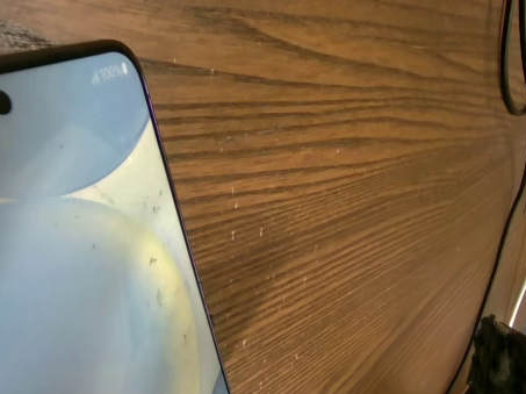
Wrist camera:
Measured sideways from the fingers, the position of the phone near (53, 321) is 47 millimeters left.
